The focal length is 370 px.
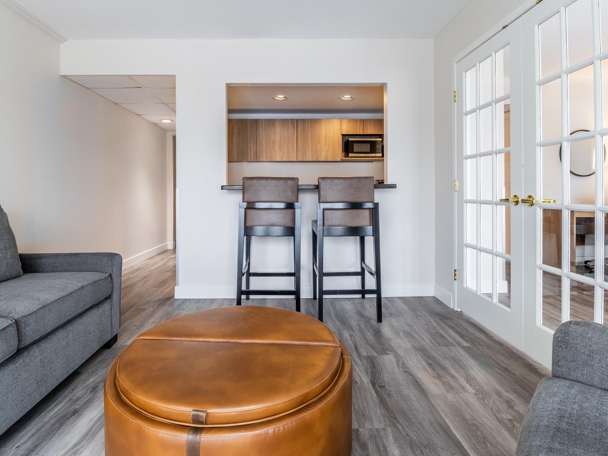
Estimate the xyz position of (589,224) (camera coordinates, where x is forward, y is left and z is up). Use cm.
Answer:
(170, -134, 2)

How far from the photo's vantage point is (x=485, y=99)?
255 cm

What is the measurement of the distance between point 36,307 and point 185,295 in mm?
1872

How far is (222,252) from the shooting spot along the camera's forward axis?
3.44 metres

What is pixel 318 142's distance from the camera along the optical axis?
5.47 m

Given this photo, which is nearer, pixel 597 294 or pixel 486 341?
pixel 597 294

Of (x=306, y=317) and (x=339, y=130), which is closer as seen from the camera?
(x=306, y=317)

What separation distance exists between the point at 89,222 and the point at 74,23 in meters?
1.87

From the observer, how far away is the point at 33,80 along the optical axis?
302cm

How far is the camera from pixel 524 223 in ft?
7.03

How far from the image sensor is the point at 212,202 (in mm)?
3411

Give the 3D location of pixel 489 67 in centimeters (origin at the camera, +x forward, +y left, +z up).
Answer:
(251, -128, 111)

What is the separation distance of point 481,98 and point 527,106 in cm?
56

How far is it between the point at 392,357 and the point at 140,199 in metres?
4.53

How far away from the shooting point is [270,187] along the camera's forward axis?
2.80 m

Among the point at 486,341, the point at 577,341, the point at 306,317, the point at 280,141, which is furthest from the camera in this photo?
the point at 280,141

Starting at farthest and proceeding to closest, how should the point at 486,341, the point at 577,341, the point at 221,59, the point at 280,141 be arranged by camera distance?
1. the point at 280,141
2. the point at 221,59
3. the point at 486,341
4. the point at 577,341

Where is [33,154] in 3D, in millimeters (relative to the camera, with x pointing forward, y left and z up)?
(3021, 2192, 598)

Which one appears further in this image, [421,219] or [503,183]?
[421,219]

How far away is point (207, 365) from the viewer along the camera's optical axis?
1024 millimetres

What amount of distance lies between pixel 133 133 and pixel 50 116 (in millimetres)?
1908

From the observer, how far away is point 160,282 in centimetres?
414

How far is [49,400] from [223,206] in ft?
6.62
